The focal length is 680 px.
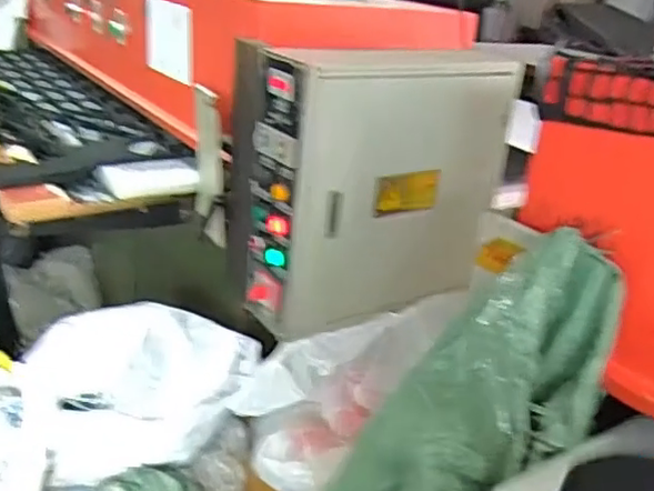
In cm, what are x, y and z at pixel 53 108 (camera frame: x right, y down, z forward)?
(-71.3, -35.8, 182.0)

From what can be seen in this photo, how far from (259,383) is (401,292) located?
1.057 ft

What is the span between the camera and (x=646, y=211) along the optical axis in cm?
70.9

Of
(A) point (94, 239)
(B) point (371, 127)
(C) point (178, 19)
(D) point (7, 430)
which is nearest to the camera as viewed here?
(B) point (371, 127)

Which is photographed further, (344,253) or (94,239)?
(94,239)

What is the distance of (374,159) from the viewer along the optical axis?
1169mm

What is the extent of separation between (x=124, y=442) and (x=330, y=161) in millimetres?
688

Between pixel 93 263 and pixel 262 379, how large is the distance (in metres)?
1.152

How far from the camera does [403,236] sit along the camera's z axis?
1.278 metres

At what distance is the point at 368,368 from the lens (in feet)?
4.144

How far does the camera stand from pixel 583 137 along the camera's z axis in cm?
75.2

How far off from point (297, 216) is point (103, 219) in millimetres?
566

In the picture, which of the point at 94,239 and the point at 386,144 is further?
the point at 94,239

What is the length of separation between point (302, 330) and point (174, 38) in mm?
719

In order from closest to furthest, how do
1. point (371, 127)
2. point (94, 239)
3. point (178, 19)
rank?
point (371, 127) < point (178, 19) < point (94, 239)

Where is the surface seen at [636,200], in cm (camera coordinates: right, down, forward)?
(33.0, -4.8, 71.6)

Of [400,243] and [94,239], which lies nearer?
[400,243]

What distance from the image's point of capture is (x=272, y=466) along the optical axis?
1.198m

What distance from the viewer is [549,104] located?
2.546ft

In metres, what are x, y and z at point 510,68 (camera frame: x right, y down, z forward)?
(0.337, -0.325, 1.245)

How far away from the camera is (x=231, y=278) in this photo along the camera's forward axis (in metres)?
1.394

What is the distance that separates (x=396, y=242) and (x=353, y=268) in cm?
10.0

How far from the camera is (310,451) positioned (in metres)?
1.186
